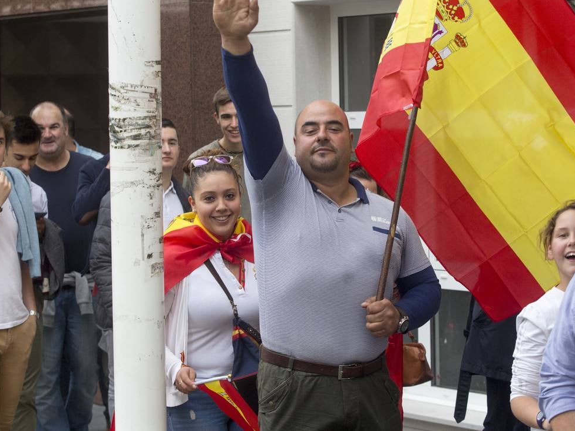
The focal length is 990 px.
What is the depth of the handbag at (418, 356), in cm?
473.0
